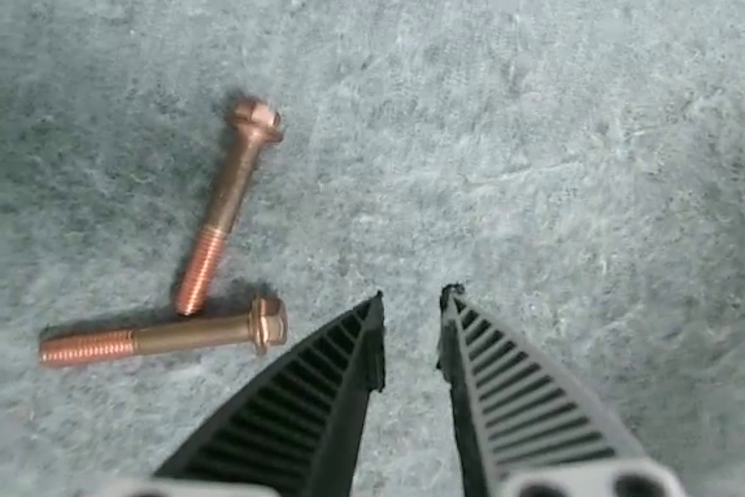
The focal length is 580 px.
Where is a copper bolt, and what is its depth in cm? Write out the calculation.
Location: (264, 327)
Opposite edges: (51, 367), (285, 320)
Apparent size = sqrt((285 - 51)**2 + (367 - 320)**2) = 239 px
Actual size ~ 7.3 cm
Depth = focal length * actual size / apparent size = 580 * 7.3 / 239 = 17.7 cm
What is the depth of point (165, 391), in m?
0.192
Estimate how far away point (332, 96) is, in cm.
22.1
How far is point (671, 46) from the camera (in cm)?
25.7
